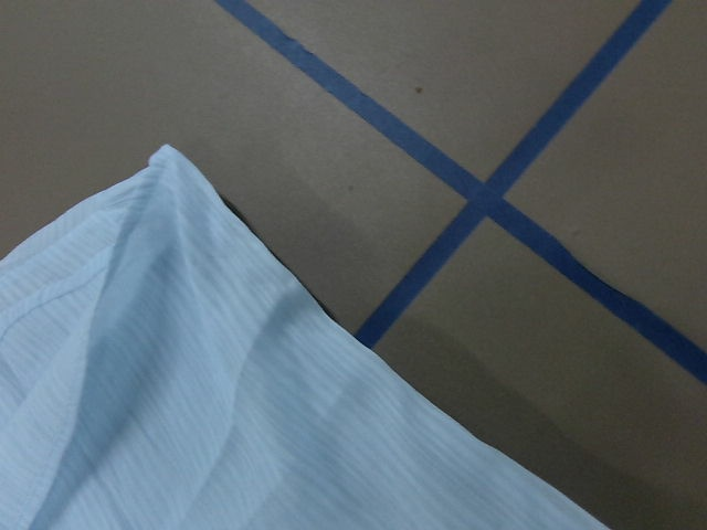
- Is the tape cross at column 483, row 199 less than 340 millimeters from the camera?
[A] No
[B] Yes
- [B] Yes
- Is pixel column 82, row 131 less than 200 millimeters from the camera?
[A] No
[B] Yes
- [A] No
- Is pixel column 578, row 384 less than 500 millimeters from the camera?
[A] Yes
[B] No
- [A] Yes
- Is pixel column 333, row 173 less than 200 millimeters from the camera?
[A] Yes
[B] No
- [B] No
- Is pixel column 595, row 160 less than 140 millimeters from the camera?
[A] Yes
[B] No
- [B] No
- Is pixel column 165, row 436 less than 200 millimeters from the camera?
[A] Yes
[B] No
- [B] No
